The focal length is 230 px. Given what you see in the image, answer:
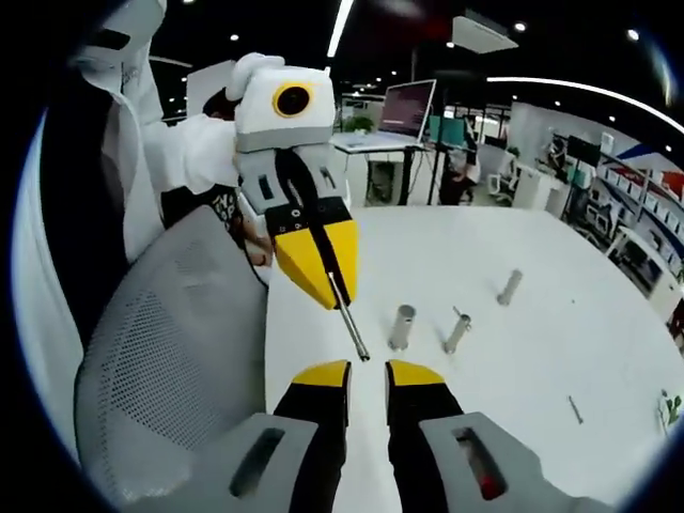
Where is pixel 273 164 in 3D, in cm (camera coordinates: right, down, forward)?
(-6.0, -7.0, 14.4)

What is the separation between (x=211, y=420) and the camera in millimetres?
149

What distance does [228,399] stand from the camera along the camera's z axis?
0.186m

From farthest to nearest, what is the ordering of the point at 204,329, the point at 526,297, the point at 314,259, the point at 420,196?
the point at 420,196, the point at 526,297, the point at 204,329, the point at 314,259

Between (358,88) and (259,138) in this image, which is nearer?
(259,138)

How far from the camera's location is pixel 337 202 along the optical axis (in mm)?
142

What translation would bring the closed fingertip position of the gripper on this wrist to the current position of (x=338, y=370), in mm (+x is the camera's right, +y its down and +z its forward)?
(-12, -11, -29)

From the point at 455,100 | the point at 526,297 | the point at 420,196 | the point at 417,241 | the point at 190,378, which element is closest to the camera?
the point at 190,378

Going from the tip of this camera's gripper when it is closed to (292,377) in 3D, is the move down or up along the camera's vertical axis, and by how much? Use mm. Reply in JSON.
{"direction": "down", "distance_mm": 72}

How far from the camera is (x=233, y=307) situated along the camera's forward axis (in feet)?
0.875

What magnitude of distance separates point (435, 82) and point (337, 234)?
729 mm

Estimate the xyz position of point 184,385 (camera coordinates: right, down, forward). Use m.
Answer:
(-0.165, 0.118, 0.146)

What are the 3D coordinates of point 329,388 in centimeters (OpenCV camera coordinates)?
(-1.1, 5.1, 8.1)

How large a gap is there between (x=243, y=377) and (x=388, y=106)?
3.316 feet

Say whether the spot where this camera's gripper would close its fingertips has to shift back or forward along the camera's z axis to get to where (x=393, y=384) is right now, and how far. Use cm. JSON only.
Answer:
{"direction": "back", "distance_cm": 4.0}

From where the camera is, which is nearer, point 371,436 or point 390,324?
point 371,436

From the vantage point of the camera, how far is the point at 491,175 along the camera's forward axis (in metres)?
2.076

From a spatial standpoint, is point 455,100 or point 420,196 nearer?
point 455,100

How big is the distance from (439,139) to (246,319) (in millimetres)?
1915

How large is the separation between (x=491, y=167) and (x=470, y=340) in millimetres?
2888

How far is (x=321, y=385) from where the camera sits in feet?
0.274

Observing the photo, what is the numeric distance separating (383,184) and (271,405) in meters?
2.656

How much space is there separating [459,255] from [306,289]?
409 mm

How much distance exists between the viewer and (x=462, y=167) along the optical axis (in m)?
2.171

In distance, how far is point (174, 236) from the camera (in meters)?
0.202

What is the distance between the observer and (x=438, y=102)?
4.975ft

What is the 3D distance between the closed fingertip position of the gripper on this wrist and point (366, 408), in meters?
0.120
